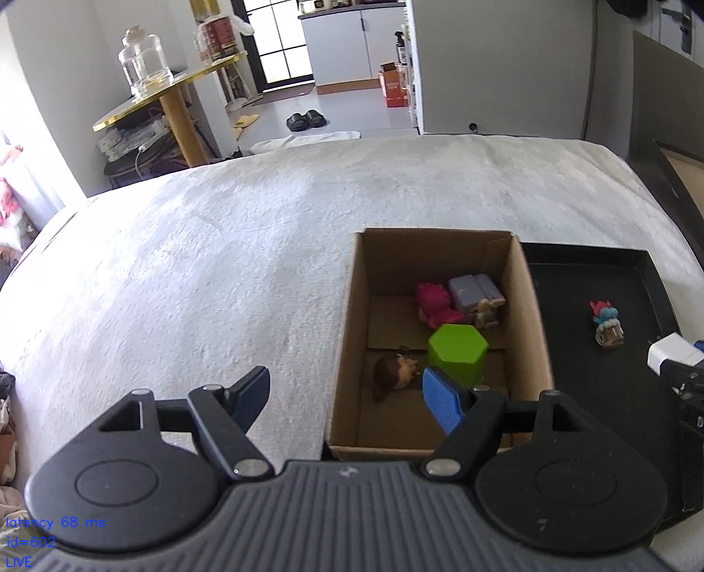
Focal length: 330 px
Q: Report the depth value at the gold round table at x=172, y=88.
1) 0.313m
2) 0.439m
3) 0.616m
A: 3)
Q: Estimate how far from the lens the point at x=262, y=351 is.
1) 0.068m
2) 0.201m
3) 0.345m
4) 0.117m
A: 3)
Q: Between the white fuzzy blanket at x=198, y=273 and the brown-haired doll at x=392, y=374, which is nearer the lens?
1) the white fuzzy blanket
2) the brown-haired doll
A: 2)
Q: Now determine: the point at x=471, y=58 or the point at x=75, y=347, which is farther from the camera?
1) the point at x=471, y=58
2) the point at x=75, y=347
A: 1)
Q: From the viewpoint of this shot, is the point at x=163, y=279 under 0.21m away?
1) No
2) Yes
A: 1)
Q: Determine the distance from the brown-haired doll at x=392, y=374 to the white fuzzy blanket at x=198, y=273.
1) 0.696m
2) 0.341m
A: 2)
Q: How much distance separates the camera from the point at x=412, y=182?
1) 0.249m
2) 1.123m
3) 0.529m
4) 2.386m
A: 3)
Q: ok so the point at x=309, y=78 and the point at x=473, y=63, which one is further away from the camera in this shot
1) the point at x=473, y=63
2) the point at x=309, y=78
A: 2)
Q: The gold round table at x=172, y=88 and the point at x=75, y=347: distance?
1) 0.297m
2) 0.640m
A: 2)
